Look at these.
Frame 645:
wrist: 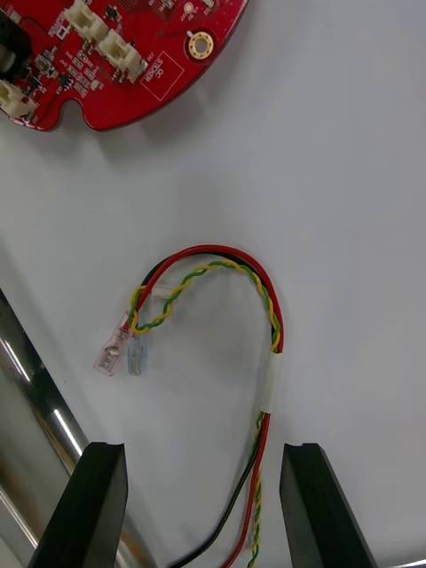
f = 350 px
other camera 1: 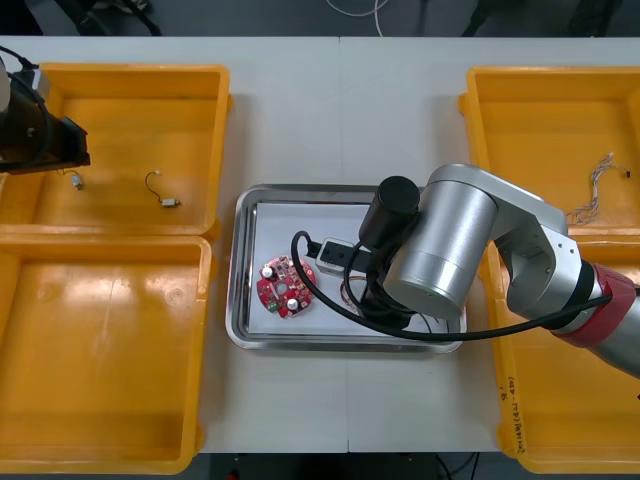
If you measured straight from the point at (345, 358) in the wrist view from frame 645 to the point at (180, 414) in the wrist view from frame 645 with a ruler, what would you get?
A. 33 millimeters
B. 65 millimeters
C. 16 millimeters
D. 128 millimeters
B.
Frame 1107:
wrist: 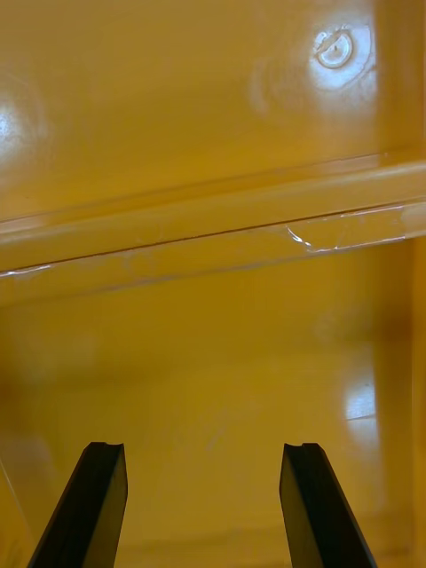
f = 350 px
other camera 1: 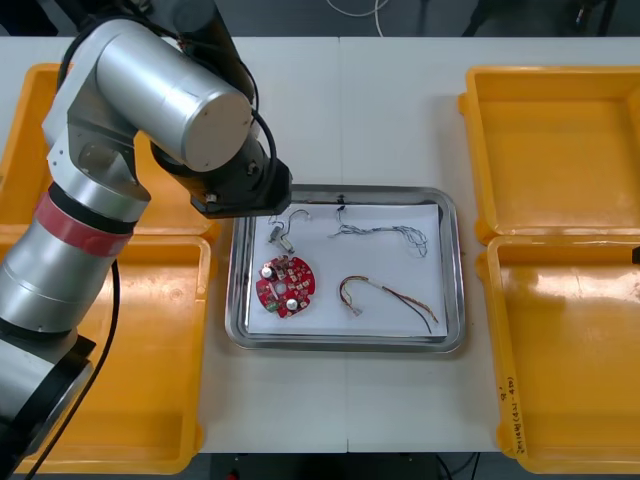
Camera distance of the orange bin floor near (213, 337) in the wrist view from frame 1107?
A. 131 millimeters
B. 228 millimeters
B.
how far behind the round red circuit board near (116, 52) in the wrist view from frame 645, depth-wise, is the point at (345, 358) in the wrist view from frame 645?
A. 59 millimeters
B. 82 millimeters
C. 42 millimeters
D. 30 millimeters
C.
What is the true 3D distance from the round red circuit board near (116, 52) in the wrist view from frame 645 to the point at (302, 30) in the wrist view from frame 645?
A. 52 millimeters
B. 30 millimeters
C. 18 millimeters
A.
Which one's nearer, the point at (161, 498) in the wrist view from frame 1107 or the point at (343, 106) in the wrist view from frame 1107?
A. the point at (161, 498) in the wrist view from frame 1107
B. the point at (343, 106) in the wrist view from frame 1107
B.
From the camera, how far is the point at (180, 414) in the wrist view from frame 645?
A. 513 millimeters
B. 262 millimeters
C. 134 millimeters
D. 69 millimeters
C.
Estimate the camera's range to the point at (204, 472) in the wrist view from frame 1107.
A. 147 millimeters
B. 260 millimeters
B.
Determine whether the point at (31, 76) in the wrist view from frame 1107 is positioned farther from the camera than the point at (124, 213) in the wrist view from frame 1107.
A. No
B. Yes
B.
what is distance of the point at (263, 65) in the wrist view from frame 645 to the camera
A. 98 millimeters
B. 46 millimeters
A.
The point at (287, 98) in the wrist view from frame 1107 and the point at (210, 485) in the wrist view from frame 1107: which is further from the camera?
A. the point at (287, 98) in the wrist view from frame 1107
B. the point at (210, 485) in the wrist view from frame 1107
B.
